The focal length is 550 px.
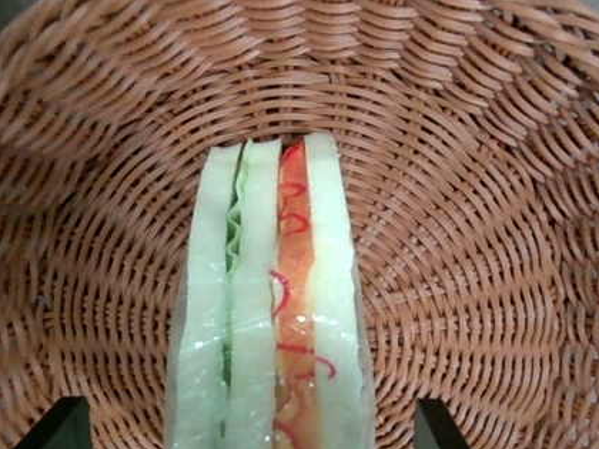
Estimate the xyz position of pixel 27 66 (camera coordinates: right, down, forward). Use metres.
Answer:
(-0.084, -0.049, 0.170)

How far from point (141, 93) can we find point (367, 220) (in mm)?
98

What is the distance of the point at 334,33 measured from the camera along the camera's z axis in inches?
7.88

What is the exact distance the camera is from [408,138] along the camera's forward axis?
215mm

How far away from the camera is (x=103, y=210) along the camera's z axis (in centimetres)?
21.8

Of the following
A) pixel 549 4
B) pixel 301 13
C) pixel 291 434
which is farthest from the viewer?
pixel 301 13

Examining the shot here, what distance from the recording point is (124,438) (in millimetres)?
231

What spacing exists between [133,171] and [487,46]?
13.6cm

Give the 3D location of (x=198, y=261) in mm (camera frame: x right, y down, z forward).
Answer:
(-31, 11, 169)

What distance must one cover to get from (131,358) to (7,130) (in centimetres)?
10.1

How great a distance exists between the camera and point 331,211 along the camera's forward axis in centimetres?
17.6

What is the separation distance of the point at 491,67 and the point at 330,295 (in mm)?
100

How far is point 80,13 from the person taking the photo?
0.17 m

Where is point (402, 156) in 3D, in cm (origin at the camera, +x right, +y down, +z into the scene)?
(4.0, -2.6, 21.5)

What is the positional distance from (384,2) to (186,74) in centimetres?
7.7

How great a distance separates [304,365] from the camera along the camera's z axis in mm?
147

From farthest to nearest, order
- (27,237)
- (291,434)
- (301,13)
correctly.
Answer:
(27,237) > (301,13) > (291,434)

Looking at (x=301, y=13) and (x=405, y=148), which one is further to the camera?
(x=405, y=148)

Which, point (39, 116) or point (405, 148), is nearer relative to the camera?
point (39, 116)

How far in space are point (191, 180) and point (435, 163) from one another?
0.310 feet

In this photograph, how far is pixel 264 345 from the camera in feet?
0.49

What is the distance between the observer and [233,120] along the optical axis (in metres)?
0.21

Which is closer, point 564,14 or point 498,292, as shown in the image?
point 564,14
